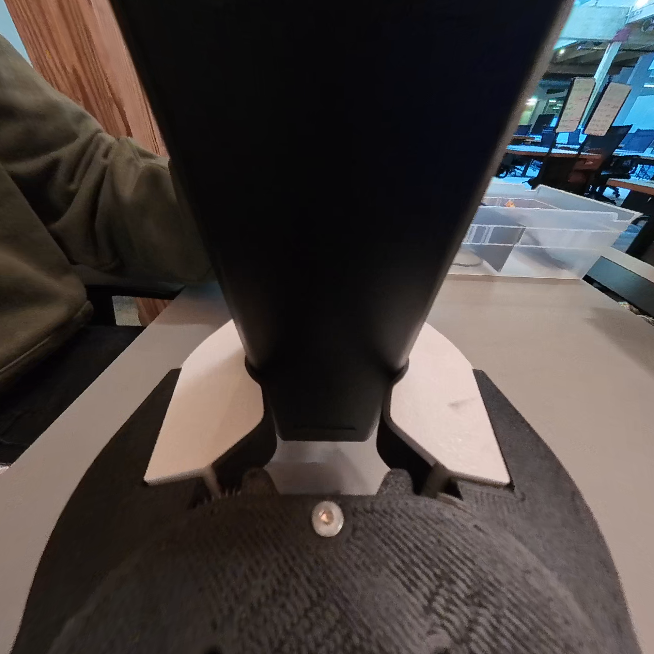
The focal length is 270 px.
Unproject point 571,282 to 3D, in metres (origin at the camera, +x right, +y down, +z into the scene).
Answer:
(0.378, -0.069, 0.424)

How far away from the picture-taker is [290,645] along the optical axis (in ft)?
0.122

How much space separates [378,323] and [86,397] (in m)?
0.250

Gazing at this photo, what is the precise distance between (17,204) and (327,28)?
0.329 meters

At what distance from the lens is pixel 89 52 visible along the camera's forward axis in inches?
22.52

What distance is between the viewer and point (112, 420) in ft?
0.645

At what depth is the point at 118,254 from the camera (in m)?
0.288

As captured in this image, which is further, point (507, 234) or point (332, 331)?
point (507, 234)

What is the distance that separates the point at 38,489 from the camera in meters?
0.159

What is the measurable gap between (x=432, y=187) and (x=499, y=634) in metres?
0.067

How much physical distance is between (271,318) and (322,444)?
14.8cm

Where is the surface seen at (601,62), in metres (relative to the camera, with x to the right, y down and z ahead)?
(4.512, -4.345, 4.507)

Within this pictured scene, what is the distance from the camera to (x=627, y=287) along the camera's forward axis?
16.36 inches

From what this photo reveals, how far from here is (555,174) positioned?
2.714 m

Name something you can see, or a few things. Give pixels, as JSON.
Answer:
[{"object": "clear bin", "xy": [541, 240]}]

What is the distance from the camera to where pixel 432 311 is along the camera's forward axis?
0.335 meters

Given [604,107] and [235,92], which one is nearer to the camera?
[235,92]

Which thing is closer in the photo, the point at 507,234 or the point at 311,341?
the point at 311,341
